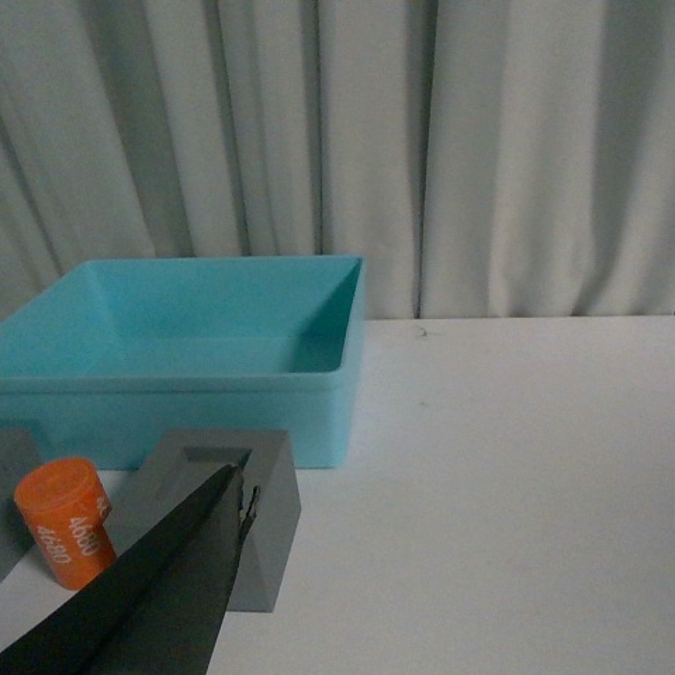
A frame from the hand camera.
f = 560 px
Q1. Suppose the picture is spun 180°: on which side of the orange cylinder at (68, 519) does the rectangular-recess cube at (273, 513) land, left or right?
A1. left

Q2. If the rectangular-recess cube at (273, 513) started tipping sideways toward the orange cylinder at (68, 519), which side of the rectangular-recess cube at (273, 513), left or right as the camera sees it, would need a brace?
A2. left

